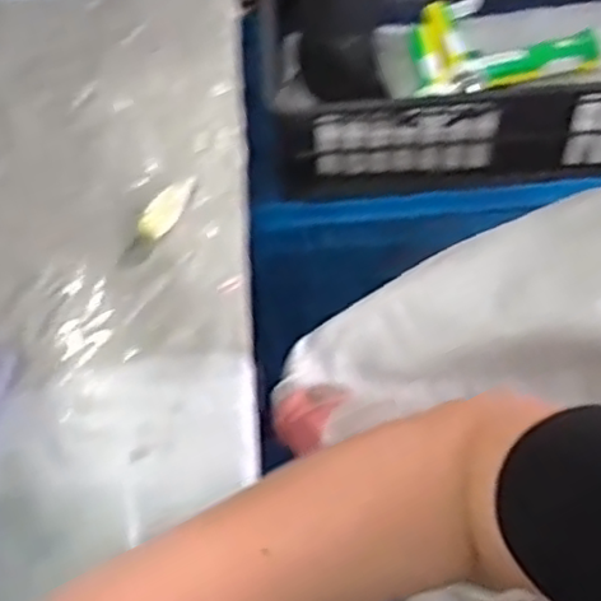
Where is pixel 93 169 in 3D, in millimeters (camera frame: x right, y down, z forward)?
(-178, -113, 659)

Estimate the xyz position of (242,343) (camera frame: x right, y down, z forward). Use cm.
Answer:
(-4.2, 3.0, 56.5)

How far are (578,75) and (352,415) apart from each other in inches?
24.78

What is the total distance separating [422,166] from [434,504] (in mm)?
593

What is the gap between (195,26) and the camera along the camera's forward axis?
79.3cm

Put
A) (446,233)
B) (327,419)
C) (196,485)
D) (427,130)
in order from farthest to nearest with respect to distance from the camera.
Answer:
(446,233), (427,130), (327,419), (196,485)

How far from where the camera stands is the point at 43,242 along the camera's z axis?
0.625m

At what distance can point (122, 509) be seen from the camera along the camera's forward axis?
487 millimetres

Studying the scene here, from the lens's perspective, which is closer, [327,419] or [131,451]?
[131,451]

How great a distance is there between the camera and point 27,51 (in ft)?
2.504

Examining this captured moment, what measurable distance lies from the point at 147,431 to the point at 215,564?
0.219m

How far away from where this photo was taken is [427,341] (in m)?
0.703

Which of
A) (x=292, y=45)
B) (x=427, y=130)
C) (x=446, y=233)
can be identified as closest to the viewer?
(x=427, y=130)

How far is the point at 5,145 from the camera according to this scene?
2.262ft

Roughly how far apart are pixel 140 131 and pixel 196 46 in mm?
145

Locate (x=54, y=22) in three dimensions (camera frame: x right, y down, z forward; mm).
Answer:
(-259, -292, 793)

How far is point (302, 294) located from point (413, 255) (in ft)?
0.476

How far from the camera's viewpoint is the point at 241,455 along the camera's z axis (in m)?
0.515

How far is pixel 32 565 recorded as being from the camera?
1.539 feet

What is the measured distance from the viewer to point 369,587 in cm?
32.9

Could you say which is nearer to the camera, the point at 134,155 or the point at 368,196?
the point at 134,155

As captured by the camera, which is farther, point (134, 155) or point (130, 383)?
point (134, 155)
